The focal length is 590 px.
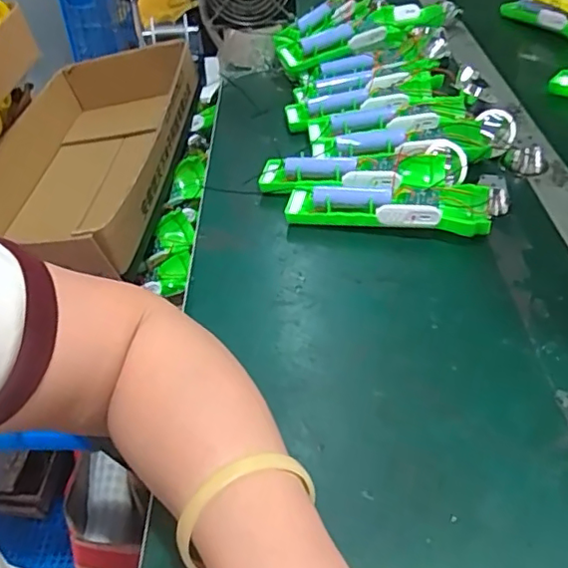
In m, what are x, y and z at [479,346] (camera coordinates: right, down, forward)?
(0.133, 0.042, 0.406)

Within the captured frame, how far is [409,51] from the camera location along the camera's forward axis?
0.719m

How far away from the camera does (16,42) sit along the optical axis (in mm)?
764

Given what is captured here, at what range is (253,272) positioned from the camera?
471mm

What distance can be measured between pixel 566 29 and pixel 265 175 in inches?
21.75

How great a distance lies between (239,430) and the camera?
10.33 inches

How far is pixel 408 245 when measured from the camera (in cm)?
49.5

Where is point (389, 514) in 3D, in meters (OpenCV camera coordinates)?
(0.056, 0.122, 0.320)

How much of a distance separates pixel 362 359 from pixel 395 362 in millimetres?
22

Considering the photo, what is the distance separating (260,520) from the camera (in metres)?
0.224

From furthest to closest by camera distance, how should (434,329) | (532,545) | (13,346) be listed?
(434,329)
(532,545)
(13,346)

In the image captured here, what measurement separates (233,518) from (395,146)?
16.35 inches

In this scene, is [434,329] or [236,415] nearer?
[236,415]

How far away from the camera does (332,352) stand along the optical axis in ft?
1.334

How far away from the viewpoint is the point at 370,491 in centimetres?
33.1

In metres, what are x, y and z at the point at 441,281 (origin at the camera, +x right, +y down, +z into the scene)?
(0.122, -0.002, 0.458)

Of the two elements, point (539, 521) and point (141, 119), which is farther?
point (141, 119)

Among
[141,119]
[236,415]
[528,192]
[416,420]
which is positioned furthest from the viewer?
[141,119]

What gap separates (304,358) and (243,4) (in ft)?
1.763

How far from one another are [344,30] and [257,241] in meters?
0.365

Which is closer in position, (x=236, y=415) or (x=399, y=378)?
(x=236, y=415)

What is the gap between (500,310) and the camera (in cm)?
43.2

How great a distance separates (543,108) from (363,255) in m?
0.382
